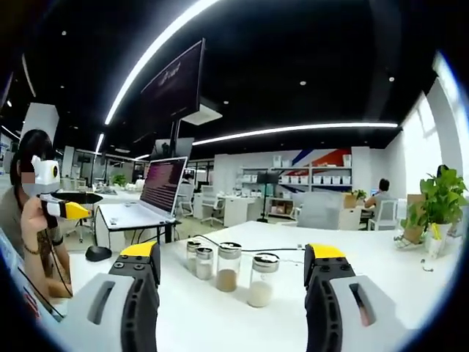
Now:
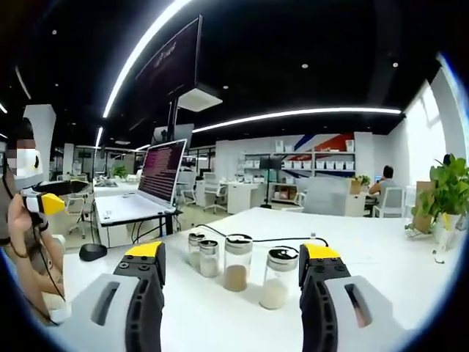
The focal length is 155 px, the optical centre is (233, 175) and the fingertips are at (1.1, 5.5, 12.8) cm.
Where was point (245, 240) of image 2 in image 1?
[234, 247]
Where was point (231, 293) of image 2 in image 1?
[223, 293]
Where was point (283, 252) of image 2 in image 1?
[265, 257]
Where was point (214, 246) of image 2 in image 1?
[209, 252]
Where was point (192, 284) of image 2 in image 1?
[189, 285]
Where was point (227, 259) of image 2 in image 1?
[220, 263]
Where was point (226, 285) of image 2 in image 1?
[218, 286]
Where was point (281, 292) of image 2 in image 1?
[266, 292]
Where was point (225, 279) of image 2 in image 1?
[217, 281]
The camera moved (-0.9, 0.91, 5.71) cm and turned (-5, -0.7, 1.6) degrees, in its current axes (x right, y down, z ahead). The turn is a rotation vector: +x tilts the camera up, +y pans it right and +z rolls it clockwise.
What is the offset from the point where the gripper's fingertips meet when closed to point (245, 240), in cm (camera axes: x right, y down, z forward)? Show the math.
Same point in image 1: (234, 247)
Lens distortion: small
Corrected for the turn = (234, 247) rotated by (5, 0.7, -1.6) degrees = (238, 231)
Disparity in y = 231 - 240 = -9 px, too small to triangulate
Depth ~ 27.6 cm
Right of the camera ~ 2.3 cm
Down from the camera ~ 12.2 cm
From the fingertips = (right, down, depth) - fingertips = (2.3, 12.2, 27.6) - (1.1, 5.5, 12.8) = (1.2, 6.7, 14.8) cm
Between the fingers? no
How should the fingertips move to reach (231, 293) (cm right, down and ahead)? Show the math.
Same point in image 1: (223, 293)
Lens distortion: too large to triangulate
Depth ~ 25.4 cm
Right of the camera ~ -0.2 cm
Down from the camera ~ 24.6 cm
From the fingertips = (right, down, depth) - fingertips = (-0.2, 24.6, 25.4) - (1.1, 5.5, 12.8) = (-1.3, 19.1, 12.6) cm
Between the fingers? no
